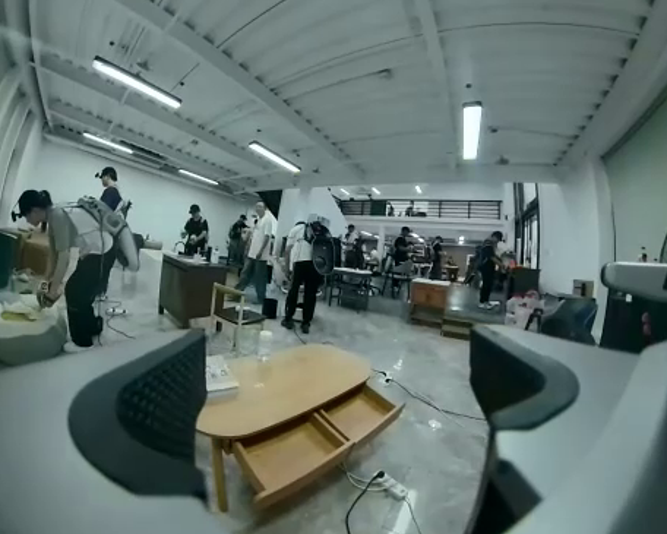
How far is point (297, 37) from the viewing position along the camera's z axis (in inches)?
49.90

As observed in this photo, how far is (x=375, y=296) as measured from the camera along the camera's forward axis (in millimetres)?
4538

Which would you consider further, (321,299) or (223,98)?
(321,299)

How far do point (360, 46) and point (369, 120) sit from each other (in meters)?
1.199

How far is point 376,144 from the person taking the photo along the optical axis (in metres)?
3.085

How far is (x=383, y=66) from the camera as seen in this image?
1.510 metres

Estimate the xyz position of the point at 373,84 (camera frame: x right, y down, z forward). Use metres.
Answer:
(0.407, -1.883, 1.778)

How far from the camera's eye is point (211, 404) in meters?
0.730

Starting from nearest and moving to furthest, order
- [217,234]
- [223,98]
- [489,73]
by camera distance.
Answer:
[489,73]
[223,98]
[217,234]

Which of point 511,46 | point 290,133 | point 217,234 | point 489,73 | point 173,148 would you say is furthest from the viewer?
point 217,234

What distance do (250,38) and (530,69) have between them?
102.40 inches

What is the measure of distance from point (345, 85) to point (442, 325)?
3.628m

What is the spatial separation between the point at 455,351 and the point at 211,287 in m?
2.975

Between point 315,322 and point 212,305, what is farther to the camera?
point 315,322

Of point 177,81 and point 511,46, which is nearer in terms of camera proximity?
point 511,46

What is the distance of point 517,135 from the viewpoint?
2.026m

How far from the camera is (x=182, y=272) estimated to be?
6.789ft

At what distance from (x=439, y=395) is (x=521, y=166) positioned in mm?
3745

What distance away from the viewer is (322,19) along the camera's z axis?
1.067 meters

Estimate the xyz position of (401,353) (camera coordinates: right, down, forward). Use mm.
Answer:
(778, 1031, 2511)

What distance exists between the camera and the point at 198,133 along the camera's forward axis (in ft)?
10.045

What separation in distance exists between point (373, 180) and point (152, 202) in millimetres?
5165

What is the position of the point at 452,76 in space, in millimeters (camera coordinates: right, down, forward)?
(1143, -1771, 1441)
